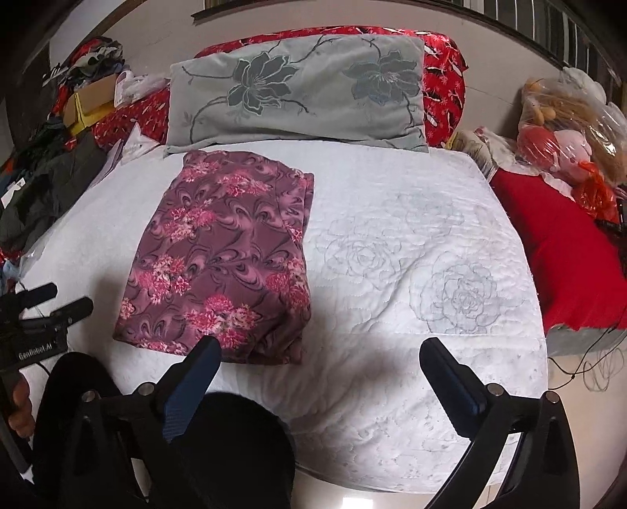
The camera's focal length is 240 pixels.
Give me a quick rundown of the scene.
A bed with a white quilted cover fills most of the view, with a folded purple floral cloth lying on it and pillows at the far end. Dark clothes and assorted items are piled on the left, and a red cushion-like item with a clear bag of plush toys is on the right. Black gripper jaws and part of a person's hand show along the near edge.
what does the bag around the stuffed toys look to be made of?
It looks like clear, thin plastic.
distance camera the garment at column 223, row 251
21.6 cm
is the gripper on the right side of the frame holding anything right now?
No, its jaws are open and empty.
